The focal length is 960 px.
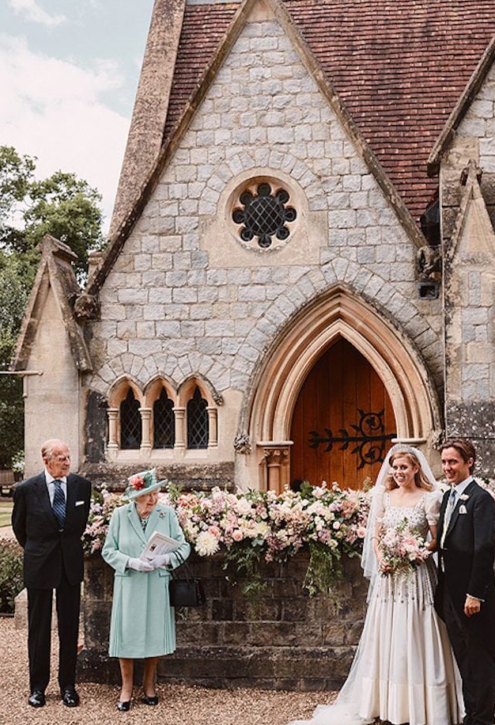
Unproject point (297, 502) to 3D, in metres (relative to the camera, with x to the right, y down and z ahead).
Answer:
(0.39, 1.09, 7.51)

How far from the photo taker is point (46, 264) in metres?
10.1

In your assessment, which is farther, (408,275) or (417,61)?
(417,61)

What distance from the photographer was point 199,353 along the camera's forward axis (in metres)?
9.85

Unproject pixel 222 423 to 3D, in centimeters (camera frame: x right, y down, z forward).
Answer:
(-25, 62, 979)

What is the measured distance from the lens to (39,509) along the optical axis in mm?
6867

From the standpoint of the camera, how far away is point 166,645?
264 inches

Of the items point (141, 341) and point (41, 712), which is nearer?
point (41, 712)

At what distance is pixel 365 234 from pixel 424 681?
488 centimetres

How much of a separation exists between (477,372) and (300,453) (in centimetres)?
277

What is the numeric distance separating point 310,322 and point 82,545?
3.61 metres

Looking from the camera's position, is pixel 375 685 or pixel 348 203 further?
pixel 348 203

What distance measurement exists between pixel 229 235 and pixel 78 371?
211cm

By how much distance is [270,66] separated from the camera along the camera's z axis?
10.0 metres

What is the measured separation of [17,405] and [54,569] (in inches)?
1057

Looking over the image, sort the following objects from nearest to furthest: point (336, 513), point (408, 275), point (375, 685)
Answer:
point (375, 685)
point (336, 513)
point (408, 275)

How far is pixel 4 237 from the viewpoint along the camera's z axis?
39.1 metres

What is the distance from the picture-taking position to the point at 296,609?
7.31 m

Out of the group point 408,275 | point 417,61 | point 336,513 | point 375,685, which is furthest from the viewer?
point 417,61

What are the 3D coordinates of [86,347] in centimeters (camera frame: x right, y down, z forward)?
(-168, -15, 1004)

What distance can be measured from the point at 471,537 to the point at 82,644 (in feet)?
13.9

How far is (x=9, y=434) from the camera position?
33.6 meters

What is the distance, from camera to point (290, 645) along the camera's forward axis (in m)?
7.28
